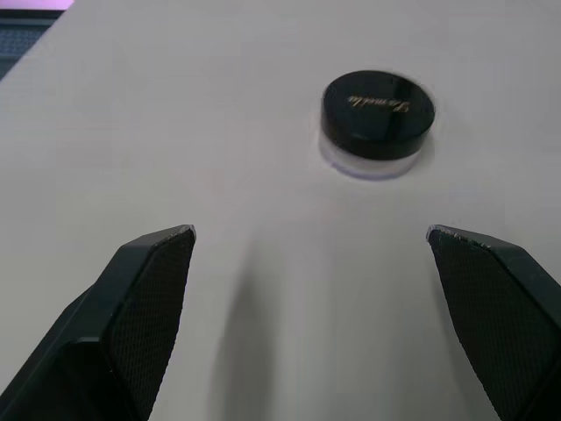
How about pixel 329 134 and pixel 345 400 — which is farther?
pixel 329 134

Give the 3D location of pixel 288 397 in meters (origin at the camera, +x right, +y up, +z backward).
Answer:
(0.003, -0.065, -0.117)

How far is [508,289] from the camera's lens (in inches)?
2.59

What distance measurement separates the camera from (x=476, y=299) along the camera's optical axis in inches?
3.02

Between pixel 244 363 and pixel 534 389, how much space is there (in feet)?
0.297

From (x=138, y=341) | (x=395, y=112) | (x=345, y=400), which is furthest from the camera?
(x=395, y=112)

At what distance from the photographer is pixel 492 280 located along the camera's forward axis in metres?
0.071

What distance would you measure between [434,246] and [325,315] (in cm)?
5.3

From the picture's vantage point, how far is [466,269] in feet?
0.266

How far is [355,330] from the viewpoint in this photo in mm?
128

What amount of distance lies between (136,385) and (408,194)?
14.5cm

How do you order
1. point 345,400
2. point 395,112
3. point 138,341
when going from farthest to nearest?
point 395,112, point 345,400, point 138,341

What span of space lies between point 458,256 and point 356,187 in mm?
91

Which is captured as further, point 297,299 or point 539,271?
point 297,299

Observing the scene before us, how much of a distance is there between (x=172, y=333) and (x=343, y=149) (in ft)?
0.383

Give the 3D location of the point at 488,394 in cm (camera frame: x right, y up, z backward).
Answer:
(4.4, -3.9, -7.1)

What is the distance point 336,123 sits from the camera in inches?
6.37

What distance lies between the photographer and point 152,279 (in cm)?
7.0

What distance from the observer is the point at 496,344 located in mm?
69

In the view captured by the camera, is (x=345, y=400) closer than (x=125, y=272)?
No

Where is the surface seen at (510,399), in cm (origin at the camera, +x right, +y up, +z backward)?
(4.4, -3.7, -6.5)

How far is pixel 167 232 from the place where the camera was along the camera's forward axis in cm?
8.8
